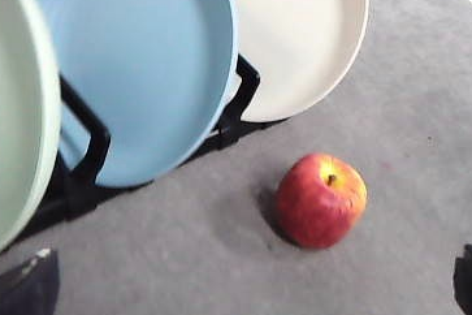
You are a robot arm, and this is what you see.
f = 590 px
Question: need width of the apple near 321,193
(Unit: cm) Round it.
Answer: 7 cm

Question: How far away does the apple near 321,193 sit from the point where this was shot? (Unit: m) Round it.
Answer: 0.46 m

